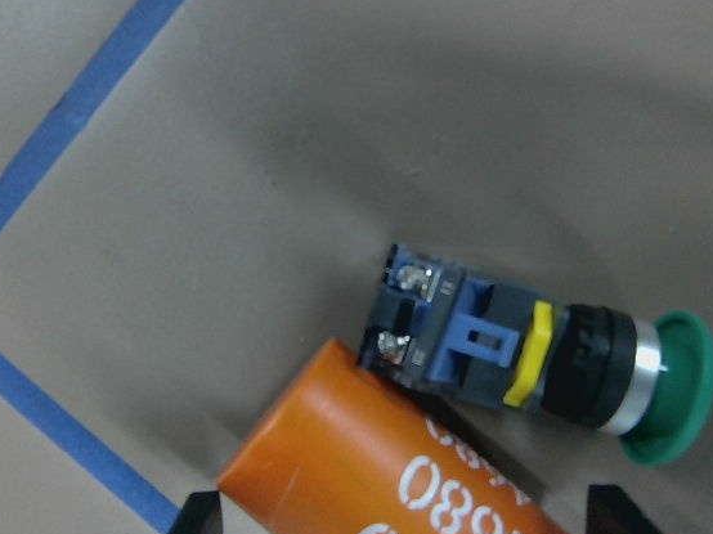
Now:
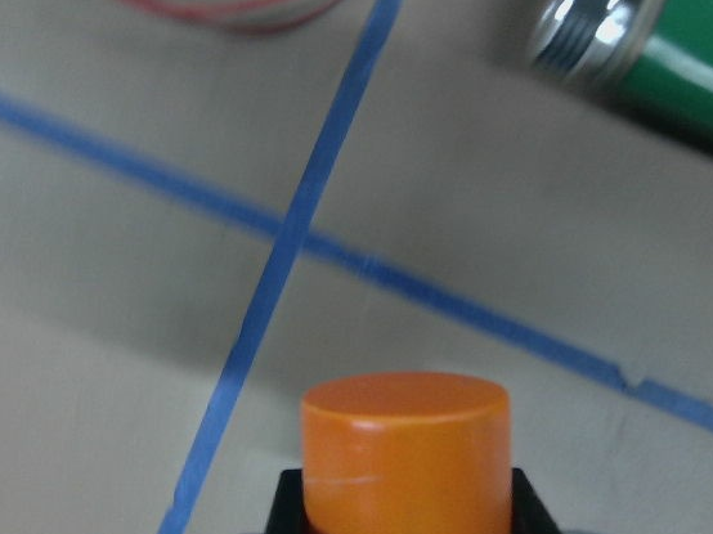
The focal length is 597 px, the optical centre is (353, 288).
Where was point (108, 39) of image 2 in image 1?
out of view
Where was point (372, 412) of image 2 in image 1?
moved
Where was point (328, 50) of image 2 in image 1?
out of view
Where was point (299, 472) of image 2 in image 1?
on the gripper
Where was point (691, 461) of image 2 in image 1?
out of view
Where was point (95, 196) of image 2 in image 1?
out of view
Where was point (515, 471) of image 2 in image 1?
on the gripper
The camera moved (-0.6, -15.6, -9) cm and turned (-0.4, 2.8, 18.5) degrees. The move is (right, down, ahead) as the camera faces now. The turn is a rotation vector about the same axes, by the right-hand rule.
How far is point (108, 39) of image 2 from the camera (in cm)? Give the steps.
Same point in image 1: out of view, so can't triangulate
Depth ≈ 23.3 cm
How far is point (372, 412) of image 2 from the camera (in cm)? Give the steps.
Same point in image 1: it moved, so can't triangulate
Depth ≈ 11.8 cm
